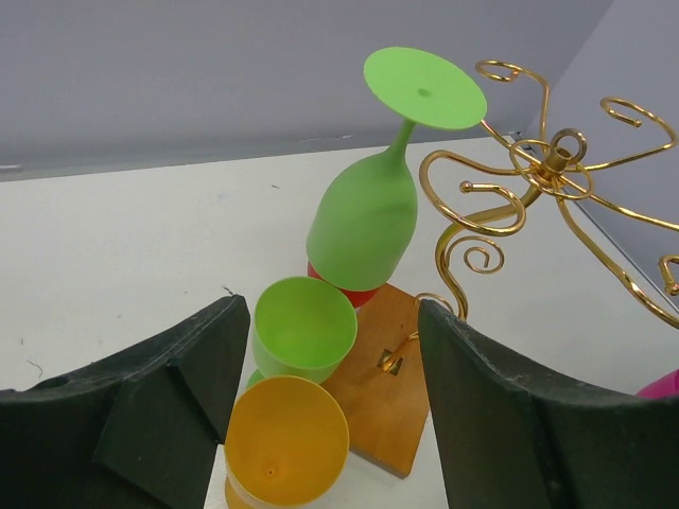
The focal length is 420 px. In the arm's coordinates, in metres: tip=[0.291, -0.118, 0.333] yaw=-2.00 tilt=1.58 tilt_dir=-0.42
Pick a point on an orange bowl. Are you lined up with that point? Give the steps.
Orange bowl: at (286, 448)
Spot straight below the gripper: (257, 486)
Offset right in the picture: about 0.013 m
Offset up in the picture: about 0.008 m
Picture right, in the arm's axes = (cos(yaw), sin(yaw)) = (cos(-2.00), sin(-2.00)) = (-0.416, -0.909)
Picture up, in the arm's axes = (-sin(yaw), cos(yaw)) = (0.909, -0.416)
Move = offset right * picture right + offset up * picture up = 0.013 * (-0.416, -0.909) + 0.008 * (0.909, -0.416) = (0.002, -0.015) m
Goal = tip + move = (0.291, -0.118) + (0.002, -0.015) = (0.293, -0.133) m
Distance to move = sqrt(0.002^2 + (-0.015)^2) = 0.015 m
Lined up (within 0.02 m)? 0.015 < 0.02, so yes
